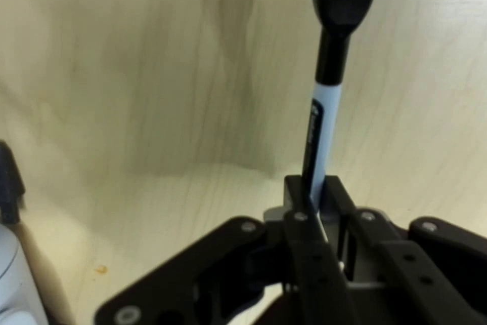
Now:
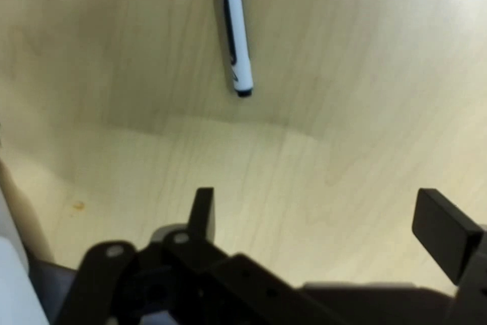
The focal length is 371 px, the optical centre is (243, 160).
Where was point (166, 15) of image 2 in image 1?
[191, 82]
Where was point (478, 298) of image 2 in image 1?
on the gripper
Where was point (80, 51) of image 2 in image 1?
[105, 119]
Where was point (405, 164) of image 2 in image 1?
hidden
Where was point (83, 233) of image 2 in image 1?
[106, 297]
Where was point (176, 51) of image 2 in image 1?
[201, 116]
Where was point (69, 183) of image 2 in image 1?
[92, 247]
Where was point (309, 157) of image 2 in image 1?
hidden
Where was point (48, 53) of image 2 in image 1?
[74, 121]
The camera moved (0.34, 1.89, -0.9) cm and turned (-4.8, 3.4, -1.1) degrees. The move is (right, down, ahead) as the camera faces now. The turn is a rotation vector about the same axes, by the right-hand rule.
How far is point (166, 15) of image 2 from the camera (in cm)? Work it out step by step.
In image 1: (191, 82)
Lens distortion: small
Without the rotation = (191, 82) rotated by (4.8, -3.4, 1.1) degrees = (169, 47)
Parallax in y = 47 − 15 = 32 px
Pixels from centre = 47 − 160 = -113 px
Depth = (focal length × move down − pixels from centre × move ahead) / parallax = (371 × 1.89 − (-113) × (-0.9)) / 32 = (701.19 − 101.7) / 32 = 599.49 / 32 = 18.7 cm
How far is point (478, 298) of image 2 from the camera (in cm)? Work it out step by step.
In image 1: it moves with the camera, so can't triangulate
Depth ≈ 8.2 cm
